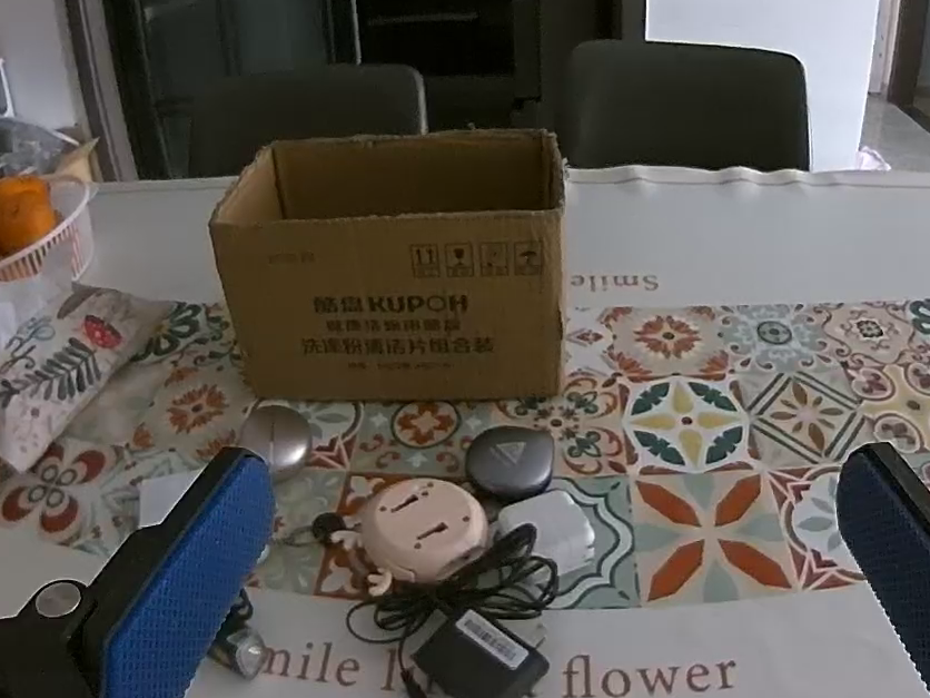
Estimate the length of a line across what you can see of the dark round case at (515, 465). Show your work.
True span ~ 5.5 cm
Opposite edges: (464, 465), (554, 465)
Span in pixels = 554 - 464 = 90 px
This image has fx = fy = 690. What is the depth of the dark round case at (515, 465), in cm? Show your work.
Depth = focal length * true span / span in pixels = 690 * 5.5 / 90 = 42.2 cm
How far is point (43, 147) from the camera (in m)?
1.53
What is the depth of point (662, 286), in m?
0.61
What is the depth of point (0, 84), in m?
1.51
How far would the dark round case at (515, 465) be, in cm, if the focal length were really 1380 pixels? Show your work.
Depth = focal length * true span / span in pixels = 1380 * 5.5 / 90 = 84.3 cm
